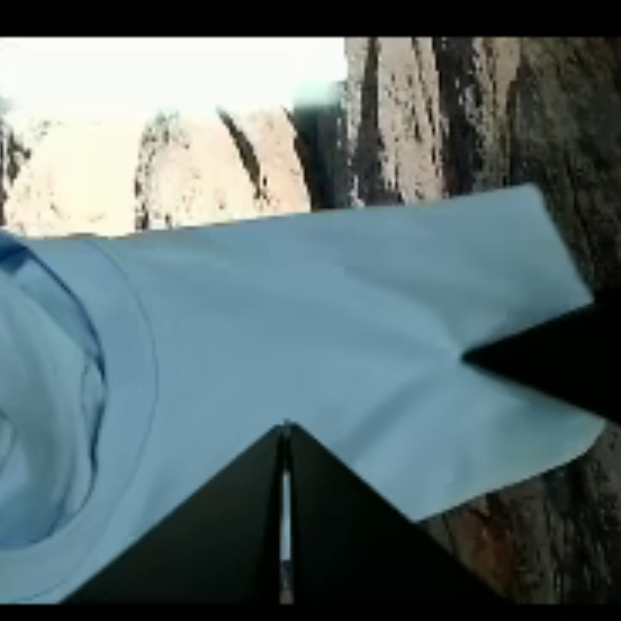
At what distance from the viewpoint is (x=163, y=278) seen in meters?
0.408

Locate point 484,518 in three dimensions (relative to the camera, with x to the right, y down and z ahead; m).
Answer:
(0.103, 0.124, 0.486)

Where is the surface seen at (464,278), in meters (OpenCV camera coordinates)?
(0.090, -0.019, 0.480)

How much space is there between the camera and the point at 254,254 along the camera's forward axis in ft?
1.421

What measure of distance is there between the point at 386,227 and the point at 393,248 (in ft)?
0.041

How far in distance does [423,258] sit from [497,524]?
16.7cm

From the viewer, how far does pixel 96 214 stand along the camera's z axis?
1.358 feet

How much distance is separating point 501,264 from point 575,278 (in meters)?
0.059

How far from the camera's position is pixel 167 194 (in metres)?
0.429

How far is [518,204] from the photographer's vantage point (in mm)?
511

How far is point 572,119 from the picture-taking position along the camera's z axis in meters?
0.537

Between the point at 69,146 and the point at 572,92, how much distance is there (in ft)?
1.064

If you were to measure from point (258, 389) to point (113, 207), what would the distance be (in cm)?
12.1

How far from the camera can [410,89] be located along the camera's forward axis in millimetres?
493

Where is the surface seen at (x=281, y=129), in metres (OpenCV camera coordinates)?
(-0.016, -0.102, 0.458)

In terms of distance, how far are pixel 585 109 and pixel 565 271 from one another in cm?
11.2

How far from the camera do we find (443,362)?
1.517 ft

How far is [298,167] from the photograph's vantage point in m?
0.461
